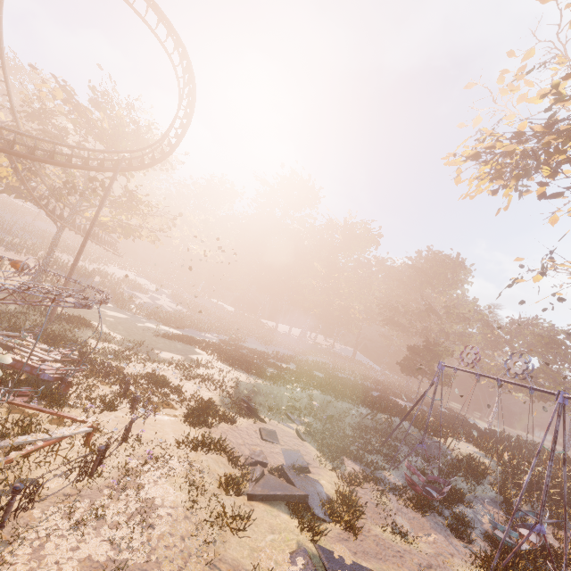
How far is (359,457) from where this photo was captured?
1476 cm

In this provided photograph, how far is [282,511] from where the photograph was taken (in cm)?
866

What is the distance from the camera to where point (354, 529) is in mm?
8633

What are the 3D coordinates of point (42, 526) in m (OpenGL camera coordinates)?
(-4.51, -4.48, -5.30)

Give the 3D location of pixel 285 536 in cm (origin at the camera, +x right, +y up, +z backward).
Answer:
(1, -676, -768)

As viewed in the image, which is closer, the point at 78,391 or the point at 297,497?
the point at 297,497

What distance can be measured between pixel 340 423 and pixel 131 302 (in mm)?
27687

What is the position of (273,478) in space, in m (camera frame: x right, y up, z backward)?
(-0.41, -6.65, -9.83)

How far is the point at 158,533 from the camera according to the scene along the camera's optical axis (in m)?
6.02

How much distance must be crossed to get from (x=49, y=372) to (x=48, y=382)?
10.6 feet

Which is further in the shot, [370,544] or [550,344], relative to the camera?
[550,344]

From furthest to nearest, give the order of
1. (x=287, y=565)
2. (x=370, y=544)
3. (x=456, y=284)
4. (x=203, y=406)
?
1. (x=456, y=284)
2. (x=203, y=406)
3. (x=370, y=544)
4. (x=287, y=565)

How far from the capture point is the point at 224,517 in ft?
24.6

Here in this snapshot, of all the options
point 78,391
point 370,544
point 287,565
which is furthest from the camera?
point 78,391

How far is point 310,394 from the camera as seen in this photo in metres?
22.6

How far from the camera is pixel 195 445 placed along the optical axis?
9.87 meters

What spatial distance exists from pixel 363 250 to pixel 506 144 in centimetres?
5381

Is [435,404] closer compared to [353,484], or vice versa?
[353,484]

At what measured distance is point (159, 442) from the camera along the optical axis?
9.61 meters

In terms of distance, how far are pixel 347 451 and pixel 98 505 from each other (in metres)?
12.4

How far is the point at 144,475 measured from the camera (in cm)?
767

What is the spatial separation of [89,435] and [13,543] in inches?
134

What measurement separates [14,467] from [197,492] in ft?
13.8
